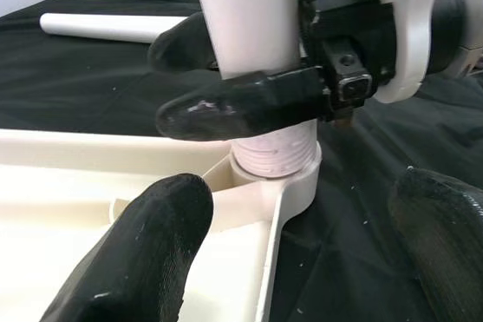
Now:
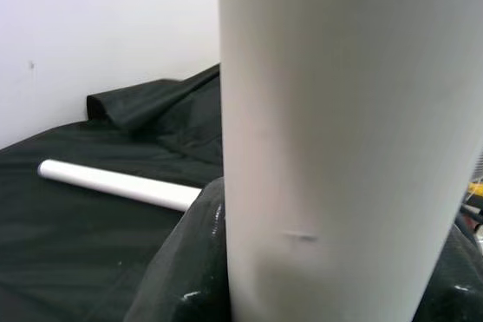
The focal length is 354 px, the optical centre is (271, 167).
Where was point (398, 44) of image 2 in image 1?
out of view
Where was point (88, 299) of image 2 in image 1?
[77, 118]
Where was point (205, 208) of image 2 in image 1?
on the gripper
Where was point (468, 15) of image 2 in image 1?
out of view
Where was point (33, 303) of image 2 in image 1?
[24, 121]
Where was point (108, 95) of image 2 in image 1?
out of view
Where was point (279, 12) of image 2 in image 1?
out of view
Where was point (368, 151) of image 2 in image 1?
out of view
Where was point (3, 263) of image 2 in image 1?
[1, 95]
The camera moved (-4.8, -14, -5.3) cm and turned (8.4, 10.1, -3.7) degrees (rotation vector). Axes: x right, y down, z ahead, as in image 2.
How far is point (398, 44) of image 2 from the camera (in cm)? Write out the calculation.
In image 1: out of view, so can't triangulate
Depth by eye ≈ 4.7 cm
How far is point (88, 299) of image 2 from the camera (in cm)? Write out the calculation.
In image 1: (77, 118)
Lens distortion: small
Without the rotation = (77, 118) rotated by (-8.4, -10.1, 3.7) degrees = (-8, 152)
Parallax in y = 152 - 299 = -147 px
Pixels from centre = 152 - 167 = -15 px
Depth = (focal length · move down - pixels from centre · move ahead) / parallax = (354 · (-14) - (-15) · (-5.3)) / (-147) = (-4956 - 79.5) / (-147) = -5035.5 / (-147) = 34.3 cm
